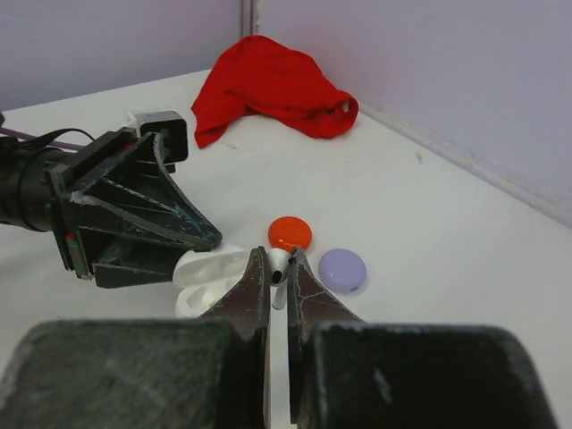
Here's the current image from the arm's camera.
What distance separates point (537, 159) from the camera? I need it in inches. Format: JSON

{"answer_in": 18.2}

Measure the straight-line distance from point (256, 172) to point (106, 86). I need it in inches. Format: JSON

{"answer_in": 15.4}

Say which is more distant from the camera: point (228, 18) or point (297, 286). Format: JSON

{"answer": "point (228, 18)"}

What is the direct line distance between point (228, 18) and point (427, 274)? I need it in inches. Format: JSON

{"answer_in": 26.0}

Depth of point (427, 274) from the viewer? I need it in inches. Format: JSON

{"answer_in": 14.9}

Now determine: point (256, 172) or point (106, 86), which is farther from the camera? Format: JSON

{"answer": "point (106, 86)"}

Is distance camera to point (442, 101) smaller than 10 inches? Format: JSON

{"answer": false}

how far is point (297, 286) from point (442, 101) in real life
I need it in inches. Format: JSON

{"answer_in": 20.7}

